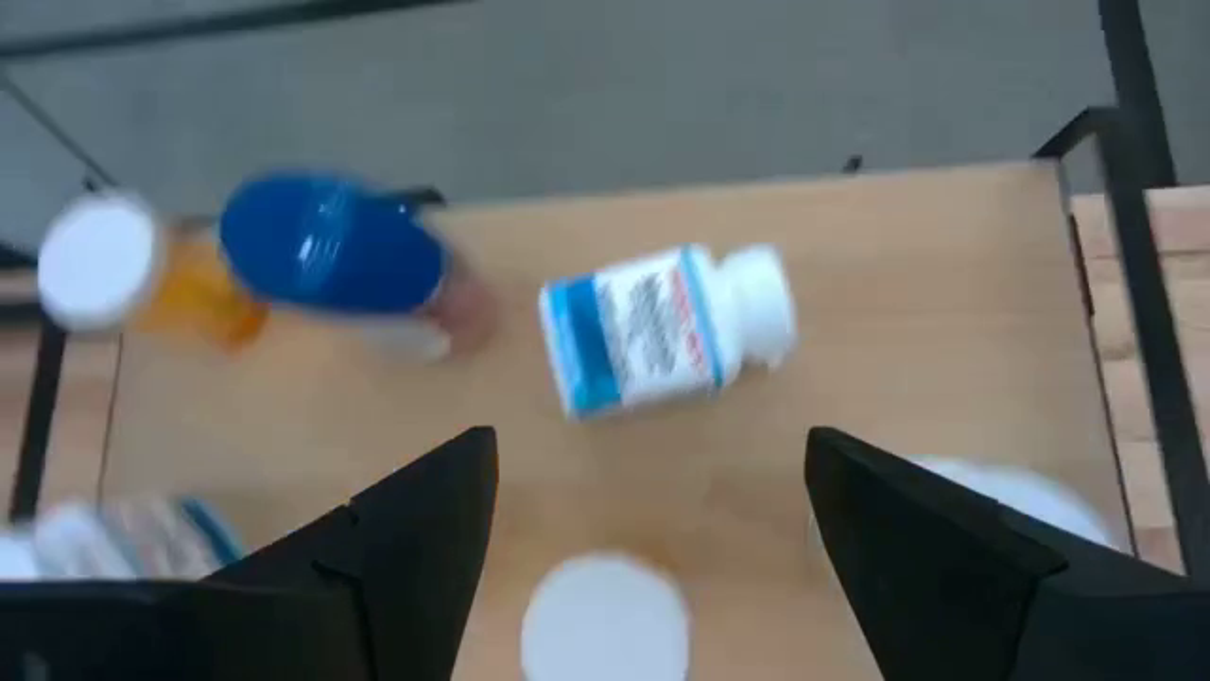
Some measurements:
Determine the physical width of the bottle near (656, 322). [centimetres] 4.9 centimetres
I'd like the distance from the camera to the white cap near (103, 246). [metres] 0.216 metres or so.
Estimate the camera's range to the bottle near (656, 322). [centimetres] 20.6 centimetres, roughly.
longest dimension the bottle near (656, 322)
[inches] 3.3 inches or so.
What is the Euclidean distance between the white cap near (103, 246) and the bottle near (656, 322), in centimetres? Around 19.8 centimetres, point to point.
